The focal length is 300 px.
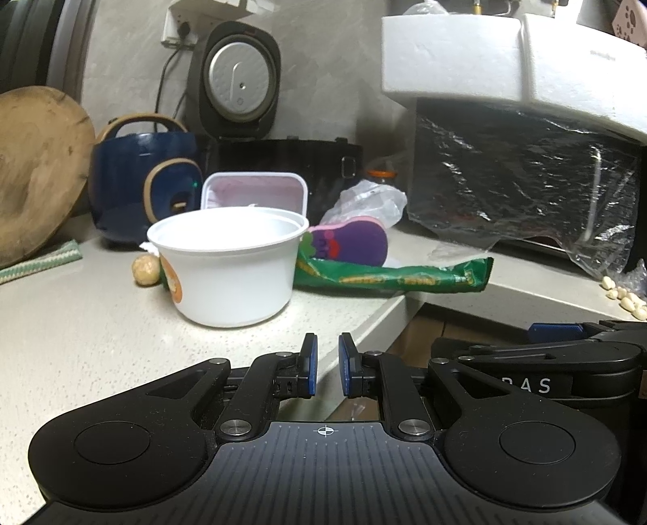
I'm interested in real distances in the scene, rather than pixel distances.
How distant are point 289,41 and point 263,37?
15.3cm

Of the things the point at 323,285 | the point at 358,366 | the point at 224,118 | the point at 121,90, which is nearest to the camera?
the point at 358,366

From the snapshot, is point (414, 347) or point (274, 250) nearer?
point (274, 250)

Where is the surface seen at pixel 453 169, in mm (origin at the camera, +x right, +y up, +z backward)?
(230, 173, -486)

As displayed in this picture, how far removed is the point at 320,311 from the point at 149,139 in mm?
352

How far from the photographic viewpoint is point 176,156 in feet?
1.33

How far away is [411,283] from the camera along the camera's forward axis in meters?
0.30

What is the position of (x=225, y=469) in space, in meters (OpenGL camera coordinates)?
(-0.019, -0.039, -0.046)

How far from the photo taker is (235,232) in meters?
0.32

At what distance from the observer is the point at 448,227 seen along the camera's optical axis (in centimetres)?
52.7

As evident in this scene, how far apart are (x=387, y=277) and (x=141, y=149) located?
0.38 m

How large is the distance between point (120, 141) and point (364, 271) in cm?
39.5

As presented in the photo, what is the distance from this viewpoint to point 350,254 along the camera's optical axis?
1.142 feet

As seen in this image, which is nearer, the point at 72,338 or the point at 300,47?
the point at 72,338

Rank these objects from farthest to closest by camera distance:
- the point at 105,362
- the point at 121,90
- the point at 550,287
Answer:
the point at 121,90 → the point at 550,287 → the point at 105,362

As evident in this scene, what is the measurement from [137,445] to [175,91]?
765mm

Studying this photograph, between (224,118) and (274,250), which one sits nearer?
(274,250)

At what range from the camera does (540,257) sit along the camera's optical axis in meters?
0.49

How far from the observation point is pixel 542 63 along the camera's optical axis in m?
0.30

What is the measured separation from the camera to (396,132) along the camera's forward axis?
2.346ft

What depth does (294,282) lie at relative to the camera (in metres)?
0.31

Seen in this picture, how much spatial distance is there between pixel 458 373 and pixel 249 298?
0.603ft

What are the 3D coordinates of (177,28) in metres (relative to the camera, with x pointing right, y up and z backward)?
(-0.354, 0.573, -0.493)
